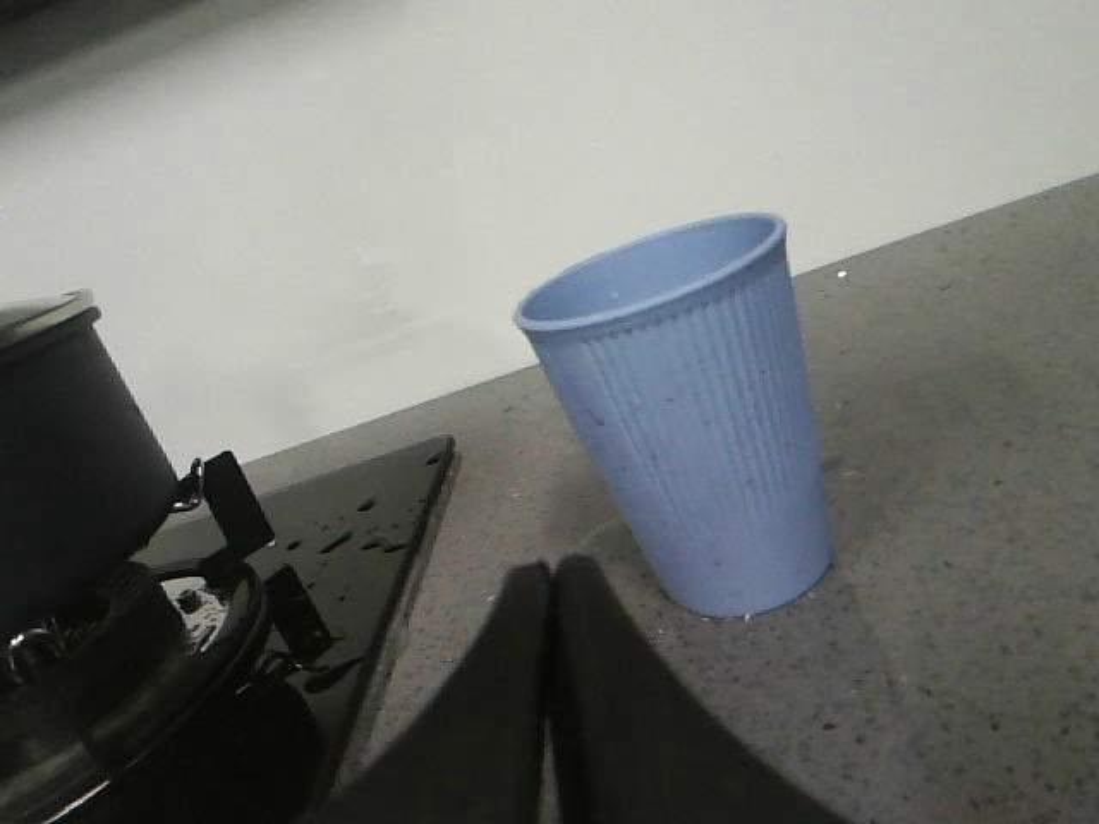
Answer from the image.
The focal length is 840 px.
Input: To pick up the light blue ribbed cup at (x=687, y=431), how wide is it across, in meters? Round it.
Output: Around 0.07 m, I'd say.
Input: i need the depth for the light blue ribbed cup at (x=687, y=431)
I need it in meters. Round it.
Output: 0.22 m or so.
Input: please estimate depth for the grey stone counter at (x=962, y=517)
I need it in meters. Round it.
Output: Close to 0.26 m.
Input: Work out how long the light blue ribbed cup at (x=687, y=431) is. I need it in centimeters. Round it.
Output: I'd put the light blue ribbed cup at (x=687, y=431) at 12 cm.
